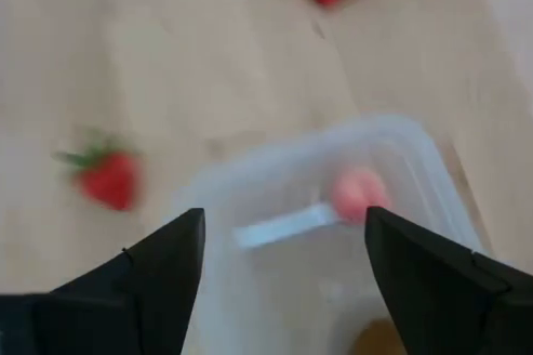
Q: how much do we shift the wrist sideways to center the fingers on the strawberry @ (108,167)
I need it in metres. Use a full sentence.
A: The side-to-side move that centers the gripper on the strawberry @ (108,167) is 0.087 m to the left.
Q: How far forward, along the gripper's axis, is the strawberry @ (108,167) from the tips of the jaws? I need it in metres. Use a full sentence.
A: The forward distance from the fingertips along the approach axis to the strawberry @ (108,167) is 0.082 m.
